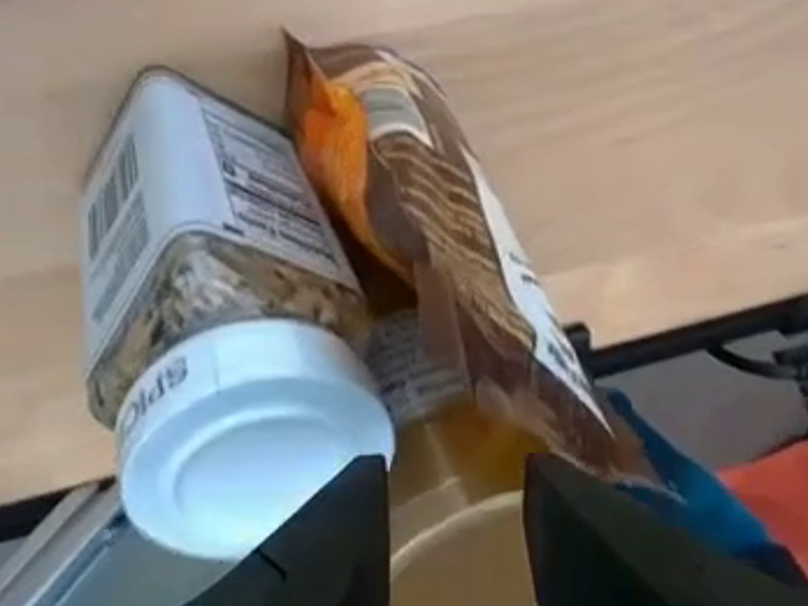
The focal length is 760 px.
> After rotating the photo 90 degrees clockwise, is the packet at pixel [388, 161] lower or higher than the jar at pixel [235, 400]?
lower
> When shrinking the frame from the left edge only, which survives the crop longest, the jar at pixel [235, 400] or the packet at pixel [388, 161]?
the packet
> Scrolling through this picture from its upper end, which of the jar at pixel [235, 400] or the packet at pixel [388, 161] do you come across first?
the packet
